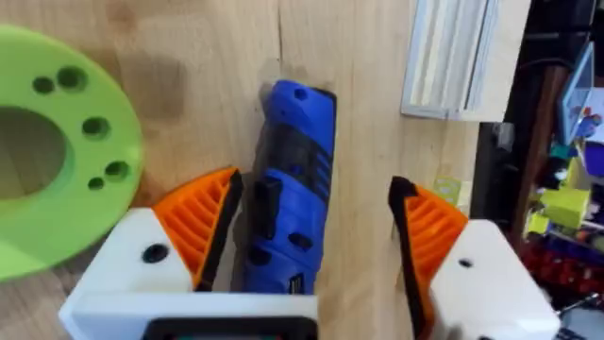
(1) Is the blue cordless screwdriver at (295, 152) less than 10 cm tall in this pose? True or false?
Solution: True
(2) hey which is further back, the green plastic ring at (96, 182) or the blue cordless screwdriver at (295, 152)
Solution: blue cordless screwdriver
